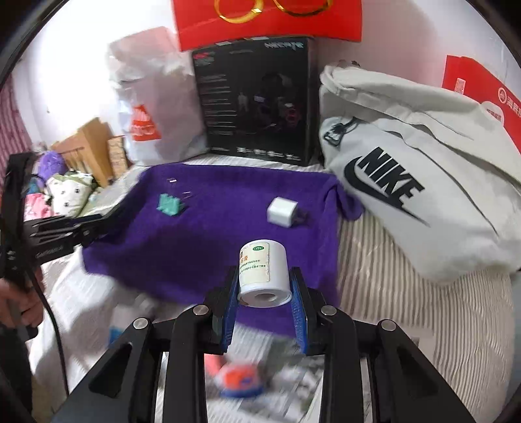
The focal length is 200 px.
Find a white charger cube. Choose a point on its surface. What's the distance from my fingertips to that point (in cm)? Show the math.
Where the fingertips would meet: pixel (266, 277), depth ≈ 12.9 cm
White charger cube: pixel (283, 209), depth ≈ 23.9 cm
Forward = object depth - fingertip depth = 23.9 - 12.9 = 11.0 cm
Right of the fingertips ≈ 2.1 cm
Down from the fingertips ≈ -5.1 cm
Distance = sqrt(forward^2 + right^2 + down^2) = sqrt(11.0^2 + 2.1^2 + (-5.1)^2) = 12.3 cm
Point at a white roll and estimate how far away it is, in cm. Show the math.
Pixel: (263, 262)
Opposite edges: (239, 273), (288, 273)
Span in the image = 288 - 239 = 49 px
Actual span ≈ 2.6 cm
Distance from the camera = focal length * actual span / span in the image = 200 * 2.6 / 49 = 10.6 cm
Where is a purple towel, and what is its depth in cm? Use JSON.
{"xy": [176, 257], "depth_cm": 23.1}
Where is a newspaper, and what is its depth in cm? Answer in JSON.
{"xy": [292, 376], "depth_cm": 14.0}
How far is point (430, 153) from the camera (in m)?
0.146
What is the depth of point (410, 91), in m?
0.147
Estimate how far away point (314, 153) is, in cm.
35.8
